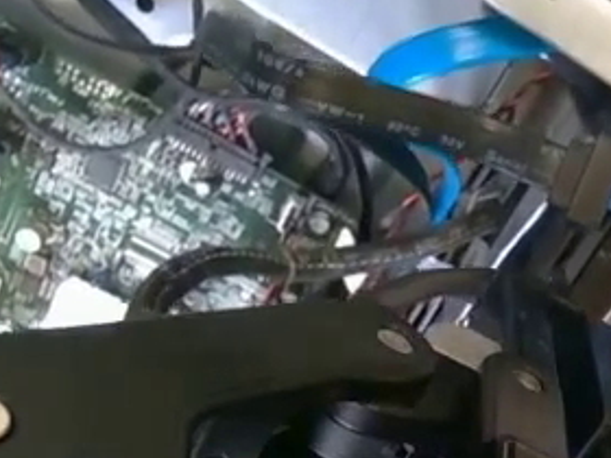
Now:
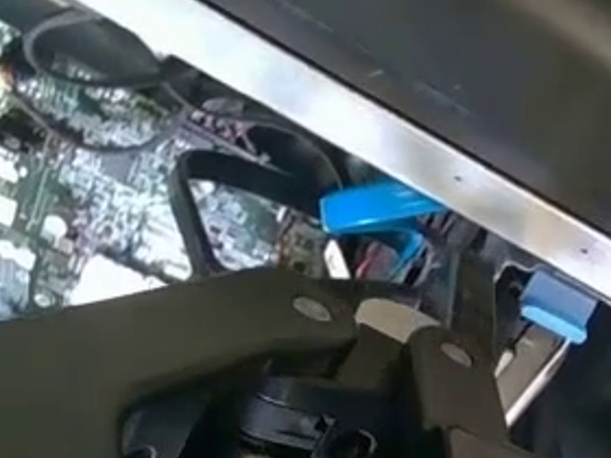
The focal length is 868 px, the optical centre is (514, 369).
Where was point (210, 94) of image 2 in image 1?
[211, 87]
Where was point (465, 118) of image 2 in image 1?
out of view
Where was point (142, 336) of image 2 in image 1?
on the gripper
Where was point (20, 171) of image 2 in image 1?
out of view
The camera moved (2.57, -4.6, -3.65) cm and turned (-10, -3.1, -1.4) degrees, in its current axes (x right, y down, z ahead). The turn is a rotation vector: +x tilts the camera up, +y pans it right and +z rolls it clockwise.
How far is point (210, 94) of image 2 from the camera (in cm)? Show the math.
Same point in image 1: (211, 87)
Lens distortion: small
Without the rotation = (211, 87) rotated by (10, 3.1, 1.4) degrees = (251, -93)
Shift in y = -93 - 94 = -187 px
Pixels from centre = -93 - 369 = -462 px
Depth = (focal length * move down - pixels from centre * move ahead) / shift = (868 * (-4.6) - (-462) * (-3.65)) / (-187) = (-3992.8 - 1686.3) / (-187) = -5679.1 / (-187) = 30.4 cm
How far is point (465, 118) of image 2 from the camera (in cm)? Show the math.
Same point in image 1: out of view, so can't triangulate
Depth by eye ~ 15.2 cm
